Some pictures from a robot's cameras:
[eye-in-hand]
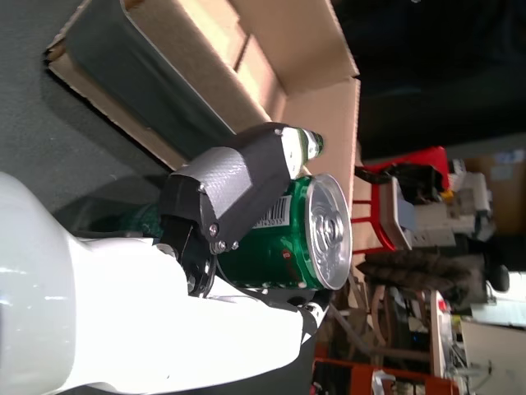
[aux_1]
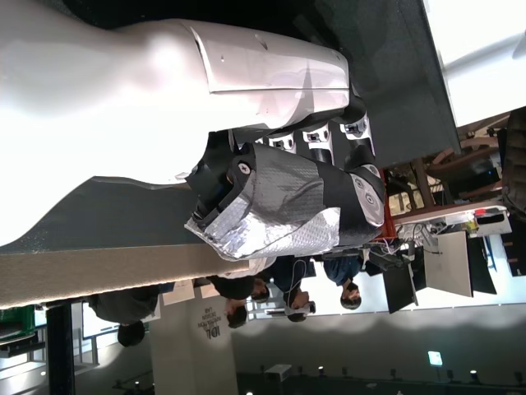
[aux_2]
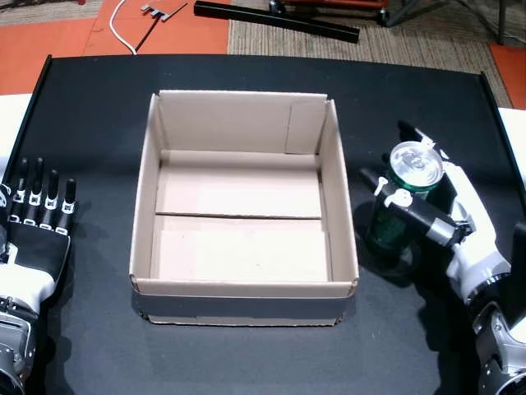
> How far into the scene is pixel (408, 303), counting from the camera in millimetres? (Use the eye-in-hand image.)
2441
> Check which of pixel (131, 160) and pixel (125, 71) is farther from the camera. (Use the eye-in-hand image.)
pixel (131, 160)
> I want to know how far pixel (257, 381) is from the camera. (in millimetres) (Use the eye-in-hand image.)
293
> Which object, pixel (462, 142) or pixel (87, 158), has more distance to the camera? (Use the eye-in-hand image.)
pixel (462, 142)
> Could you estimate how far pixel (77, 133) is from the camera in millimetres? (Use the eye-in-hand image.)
180
